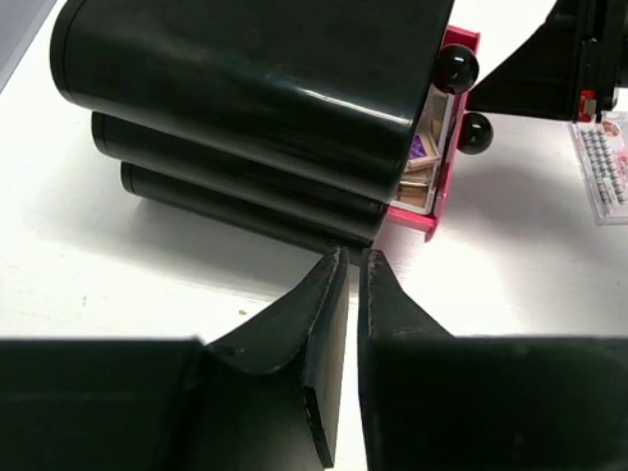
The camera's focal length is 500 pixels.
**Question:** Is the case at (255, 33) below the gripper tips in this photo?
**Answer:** no

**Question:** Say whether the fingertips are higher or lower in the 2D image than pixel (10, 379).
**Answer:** higher

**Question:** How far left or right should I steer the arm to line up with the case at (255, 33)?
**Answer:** 5.7 cm left

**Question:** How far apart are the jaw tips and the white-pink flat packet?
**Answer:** around 42.1 cm

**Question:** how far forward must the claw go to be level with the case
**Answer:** around 15.3 cm

